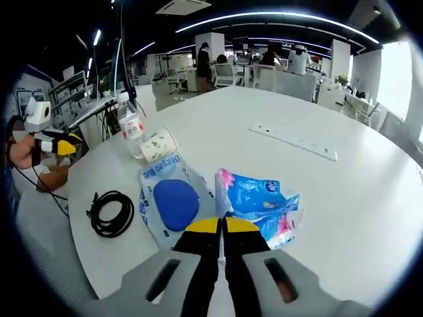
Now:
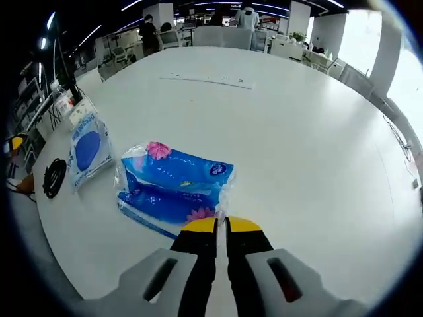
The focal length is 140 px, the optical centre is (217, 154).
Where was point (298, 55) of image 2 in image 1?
[342, 100]
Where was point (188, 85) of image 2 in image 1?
[281, 148]
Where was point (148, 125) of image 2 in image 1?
hidden
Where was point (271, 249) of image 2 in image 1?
on the gripper
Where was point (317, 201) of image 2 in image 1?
out of view
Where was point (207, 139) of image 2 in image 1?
[314, 220]
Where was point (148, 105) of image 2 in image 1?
[246, 166]
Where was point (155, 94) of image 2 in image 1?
[248, 151]
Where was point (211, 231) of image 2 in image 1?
on the gripper
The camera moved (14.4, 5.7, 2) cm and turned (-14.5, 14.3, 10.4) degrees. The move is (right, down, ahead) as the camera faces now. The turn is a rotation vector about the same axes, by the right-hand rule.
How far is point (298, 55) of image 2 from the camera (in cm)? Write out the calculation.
Match in image 1: (342, 100)
Lens distortion: too large to triangulate
Estimated depth ≈ 251.2 cm
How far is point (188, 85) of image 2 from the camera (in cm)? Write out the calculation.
Match in image 1: (281, 148)
Lens distortion: too large to triangulate
Estimated depth ≈ 33.3 cm
